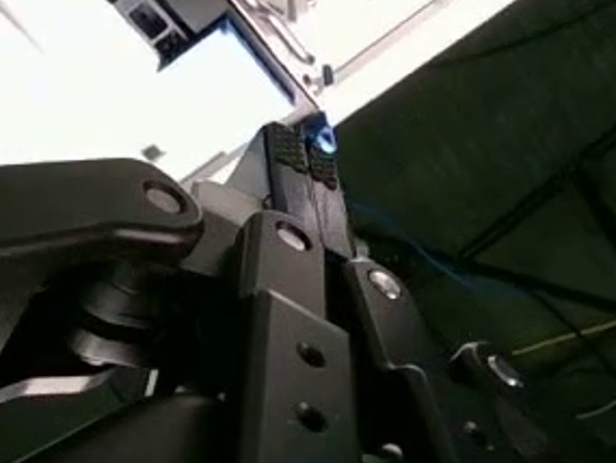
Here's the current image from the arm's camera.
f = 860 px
Q: Which of pixel 586,83 and pixel 236,117 is at the front, depth-wise?
A: Pixel 236,117.
Q: Can you tell if pixel 396,42 is closer to the camera than pixel 580,96? (Y/N)
A: Y.
Q: Check the photo: how much farther is pixel 586,193 than pixel 98,362 in cm?
A: 124 cm.
Q: What's the depth of pixel 489,85 in this frame in cm?
A: 128 cm.
Q: In three-dimensional space, how far apart are pixel 396,42 and pixel 98,362 in cm?
A: 27 cm.
